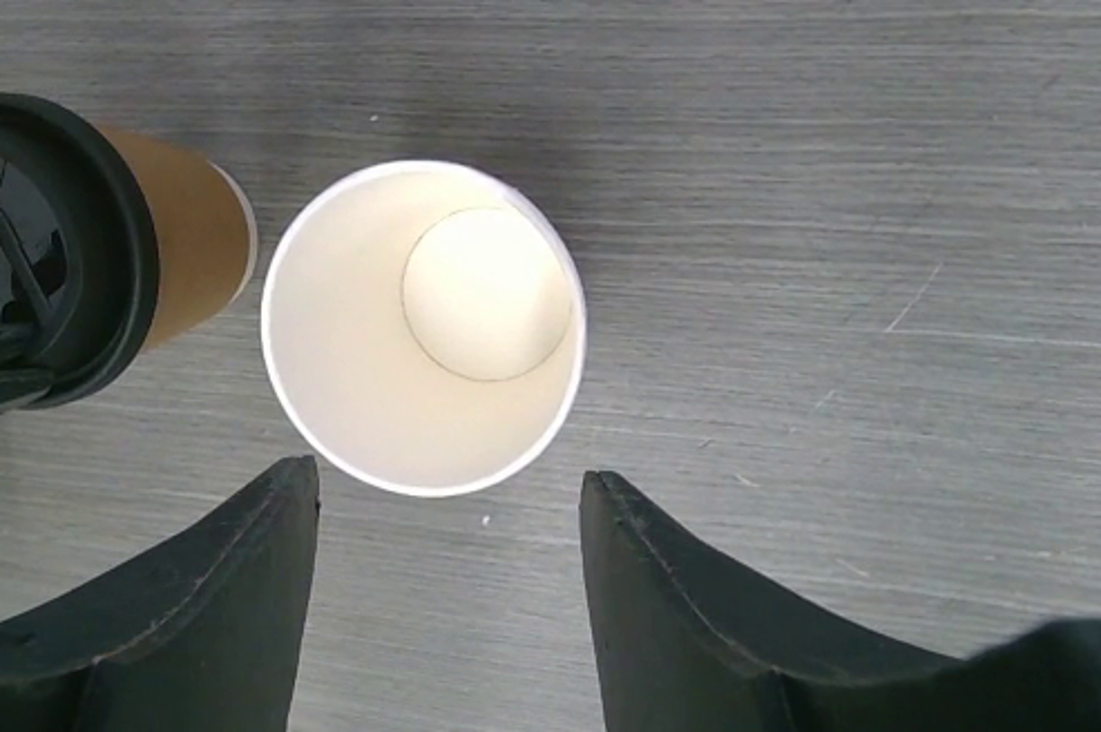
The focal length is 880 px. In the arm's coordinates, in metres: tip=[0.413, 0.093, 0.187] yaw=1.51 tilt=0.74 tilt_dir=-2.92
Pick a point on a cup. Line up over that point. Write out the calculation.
Cup: at (18, 215)
Going straight down, the gripper lands at: (549, 377)
Error right in the image ≈ -0.131 m
Error up in the image ≈ 0.047 m
Image right, in the arm's axes = (cos(yaw), sin(yaw)) = (cos(1.51), sin(1.51)) = (0.061, 0.998)
Image up, in the arm's axes = (-sin(yaw), cos(yaw)) = (-0.998, 0.061)
Move = error right × image right + error up × image up = -0.131 × (0.061, 0.998) + 0.047 × (-0.998, 0.061) = (-0.055, -0.128) m
Goal = tip + move = (0.413, 0.093) + (-0.055, -0.128) = (0.358, -0.035) m
Length of the move = √((-0.055)² + (-0.128)²) = 0.139 m
Lined up to begin with (within 0.02 m)? 0.139 ≥ 0.02, so no
